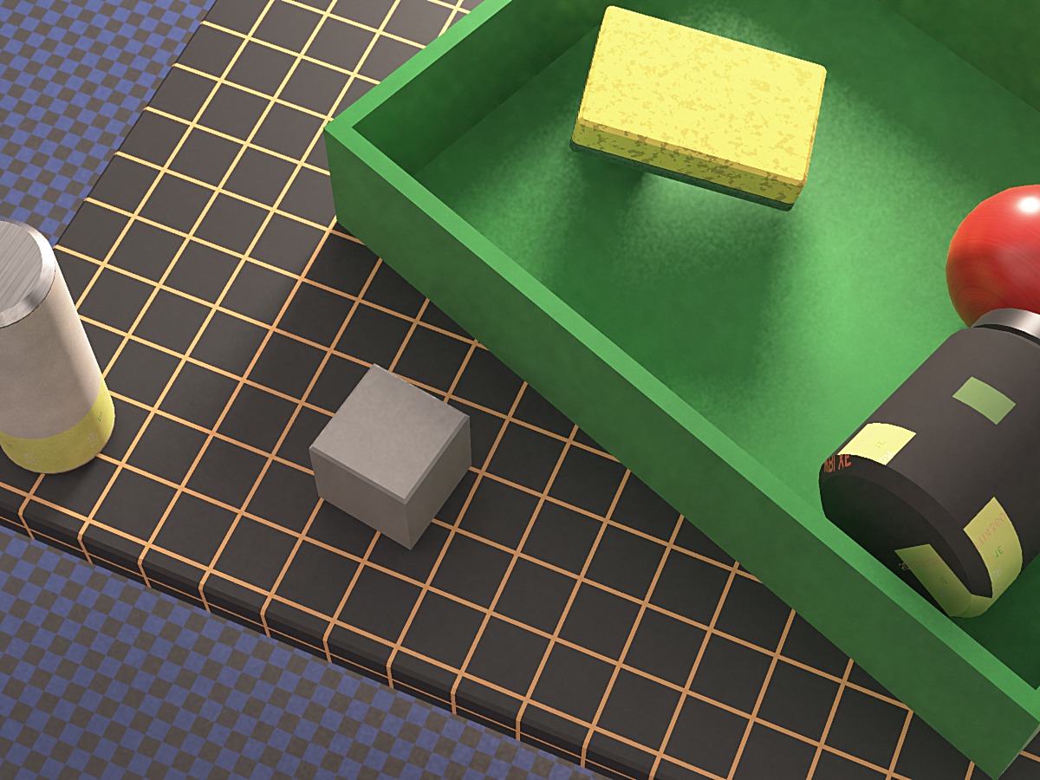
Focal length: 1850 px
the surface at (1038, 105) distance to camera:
92.7 cm.
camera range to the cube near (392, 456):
78.4 cm.
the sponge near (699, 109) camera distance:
85.7 cm.
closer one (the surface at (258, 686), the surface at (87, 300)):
The surface at (87, 300).
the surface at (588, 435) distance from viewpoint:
84.4 cm.
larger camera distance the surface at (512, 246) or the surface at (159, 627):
The surface at (159, 627).
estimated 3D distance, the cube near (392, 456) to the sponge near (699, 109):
22.2 cm.
